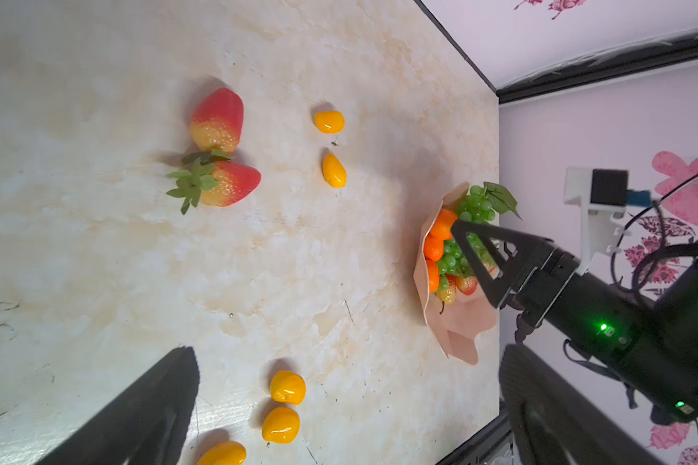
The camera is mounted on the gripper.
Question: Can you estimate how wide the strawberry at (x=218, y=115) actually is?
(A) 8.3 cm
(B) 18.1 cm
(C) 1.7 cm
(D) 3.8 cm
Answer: (D) 3.8 cm

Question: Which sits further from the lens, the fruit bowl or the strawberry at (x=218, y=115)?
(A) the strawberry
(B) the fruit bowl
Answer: (B) the fruit bowl

